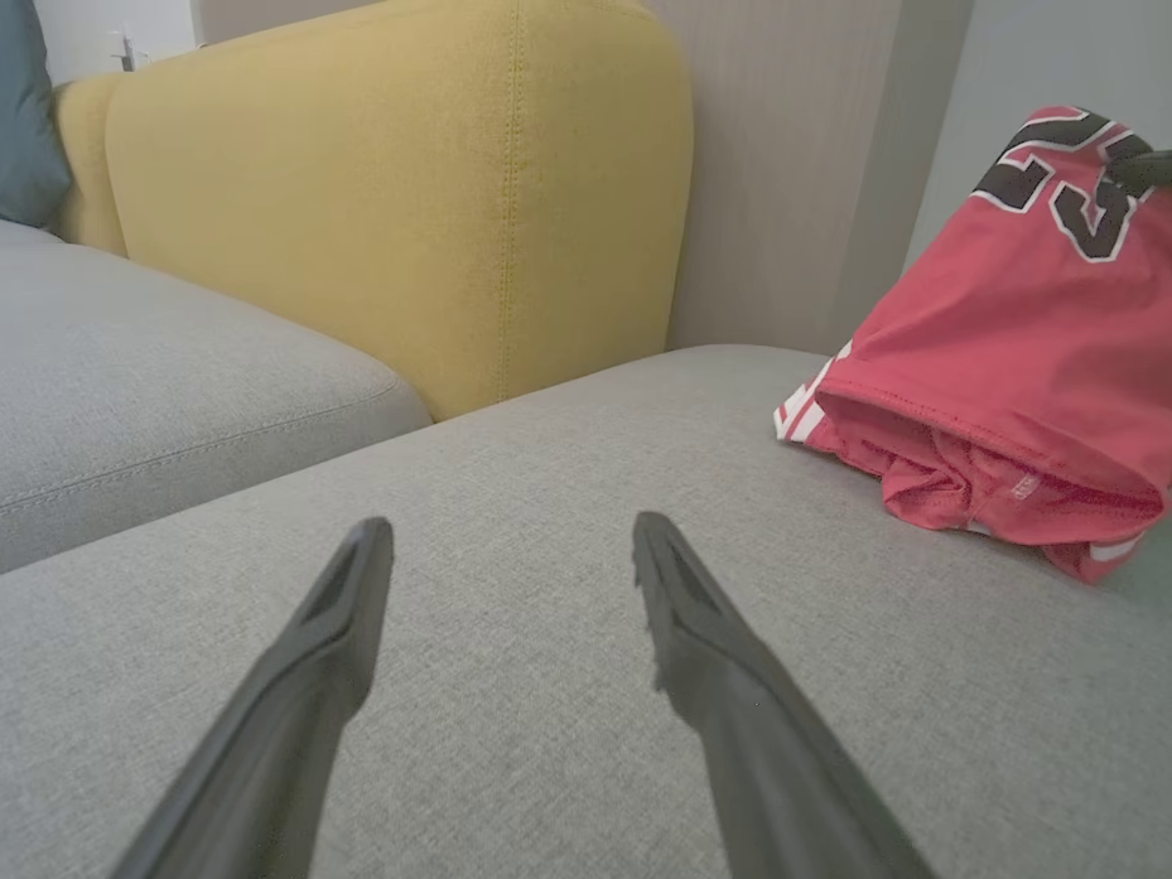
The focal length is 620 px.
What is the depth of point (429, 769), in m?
0.16
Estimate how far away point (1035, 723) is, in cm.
18.5
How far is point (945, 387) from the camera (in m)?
0.28
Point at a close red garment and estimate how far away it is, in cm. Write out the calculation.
Location: (1004, 395)
Edge pixels: (931, 528), (1132, 197)
Size in pixels = √((1132 − 931)² + (528 − 197)²) = 387 px
Real size ≈ 17.4 cm
Depth = focal length × real size ÷ size in pixels = 620 × 17.4 ÷ 387 = 27.9 cm
